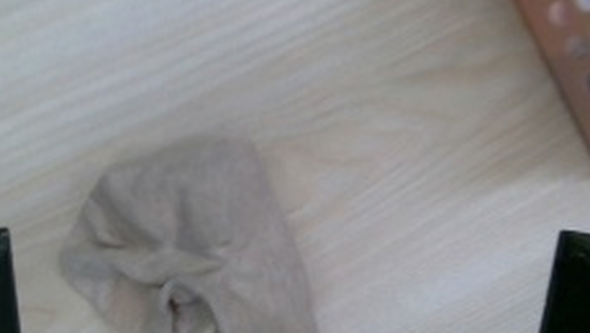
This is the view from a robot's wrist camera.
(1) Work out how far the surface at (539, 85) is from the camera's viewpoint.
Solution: The depth is 254 mm.
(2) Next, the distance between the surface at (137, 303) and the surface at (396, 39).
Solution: It comes to 155 mm.
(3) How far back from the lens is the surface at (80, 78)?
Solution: About 225 mm.
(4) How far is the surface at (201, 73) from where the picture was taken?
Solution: 233 mm from the camera.
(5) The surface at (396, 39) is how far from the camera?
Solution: It's about 246 mm away.
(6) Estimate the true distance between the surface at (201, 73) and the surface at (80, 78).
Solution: 50 mm
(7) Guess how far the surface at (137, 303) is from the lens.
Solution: Maybe 220 mm.
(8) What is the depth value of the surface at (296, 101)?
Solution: Around 238 mm.
